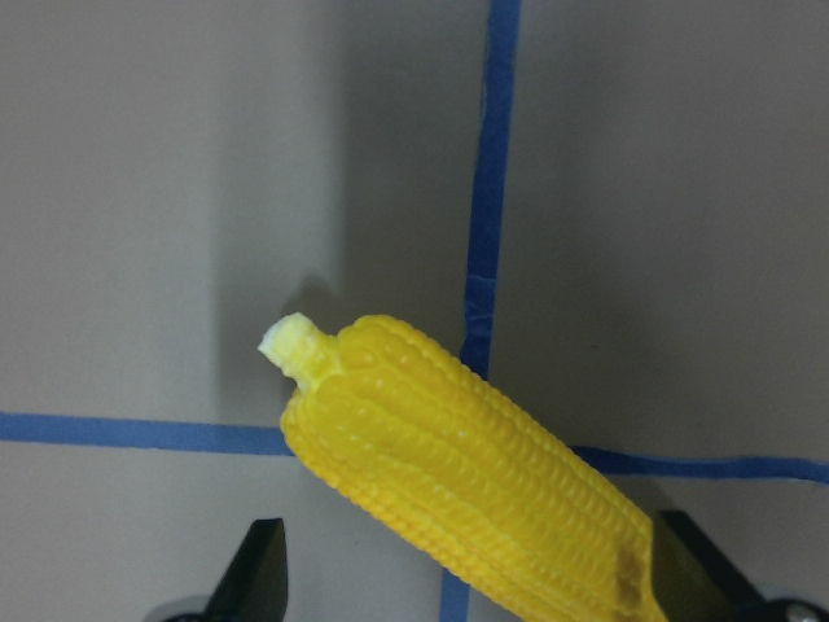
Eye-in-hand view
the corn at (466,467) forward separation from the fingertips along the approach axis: 0.007 metres
